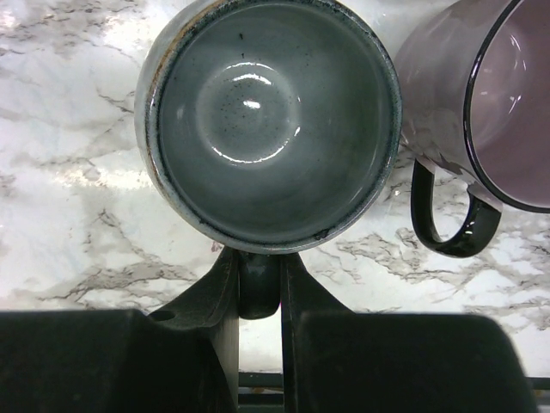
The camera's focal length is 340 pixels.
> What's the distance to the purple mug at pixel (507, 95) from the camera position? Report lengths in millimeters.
190
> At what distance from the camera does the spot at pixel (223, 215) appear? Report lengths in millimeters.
114
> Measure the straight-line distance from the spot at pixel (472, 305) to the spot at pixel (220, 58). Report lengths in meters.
0.248
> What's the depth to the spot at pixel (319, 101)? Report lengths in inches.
5.2
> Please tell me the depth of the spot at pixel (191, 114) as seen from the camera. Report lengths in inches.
5.0
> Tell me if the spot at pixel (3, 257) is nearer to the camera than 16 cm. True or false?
False
